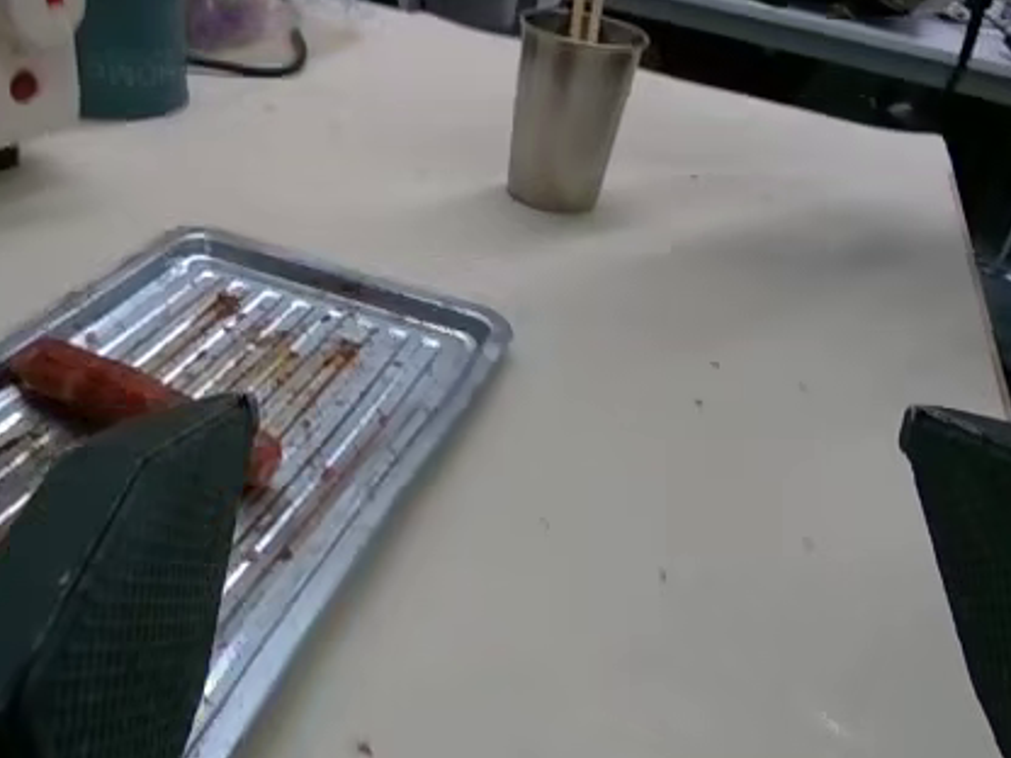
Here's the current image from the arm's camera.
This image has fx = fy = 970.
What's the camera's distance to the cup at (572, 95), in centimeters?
42.5 cm
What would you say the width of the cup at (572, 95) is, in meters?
0.048 m
